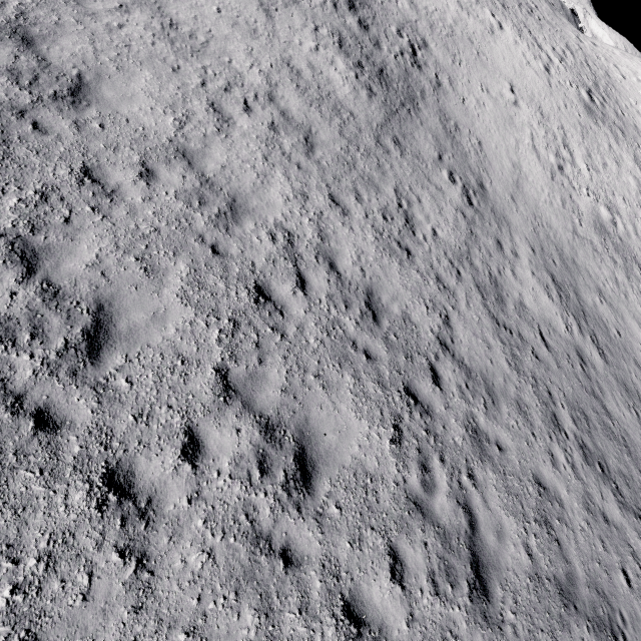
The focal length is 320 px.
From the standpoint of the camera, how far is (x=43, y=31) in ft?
24.4

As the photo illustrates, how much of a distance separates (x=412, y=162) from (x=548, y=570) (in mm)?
12586

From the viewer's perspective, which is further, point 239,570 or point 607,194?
point 607,194

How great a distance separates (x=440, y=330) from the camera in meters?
8.99

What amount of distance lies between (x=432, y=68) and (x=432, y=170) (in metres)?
7.63

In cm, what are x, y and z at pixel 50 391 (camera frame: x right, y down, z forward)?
(-392, 103, 466)

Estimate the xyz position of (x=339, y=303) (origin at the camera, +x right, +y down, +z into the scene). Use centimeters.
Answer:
(45, -40, 777)

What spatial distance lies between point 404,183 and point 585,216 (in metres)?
13.5

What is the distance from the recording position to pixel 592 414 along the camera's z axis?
10453 millimetres

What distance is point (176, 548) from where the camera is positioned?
14.7 feet

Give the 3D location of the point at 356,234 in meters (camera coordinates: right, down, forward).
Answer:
(1.02, -2.45, 9.17)

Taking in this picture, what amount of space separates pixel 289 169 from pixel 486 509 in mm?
9717

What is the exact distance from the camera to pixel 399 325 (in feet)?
27.5

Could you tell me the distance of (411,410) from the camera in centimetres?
728

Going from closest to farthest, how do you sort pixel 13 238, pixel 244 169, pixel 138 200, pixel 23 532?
1. pixel 23 532
2. pixel 13 238
3. pixel 138 200
4. pixel 244 169

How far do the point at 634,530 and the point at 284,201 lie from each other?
13.0m

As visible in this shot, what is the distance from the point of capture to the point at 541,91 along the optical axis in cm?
2180

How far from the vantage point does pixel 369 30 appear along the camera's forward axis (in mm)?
14492

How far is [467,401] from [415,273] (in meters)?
3.83

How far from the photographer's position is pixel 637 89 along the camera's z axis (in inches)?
1145

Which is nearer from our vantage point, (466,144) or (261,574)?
(261,574)

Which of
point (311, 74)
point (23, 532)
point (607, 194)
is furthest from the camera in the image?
point (607, 194)

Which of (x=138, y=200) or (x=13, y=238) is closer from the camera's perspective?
(x=13, y=238)
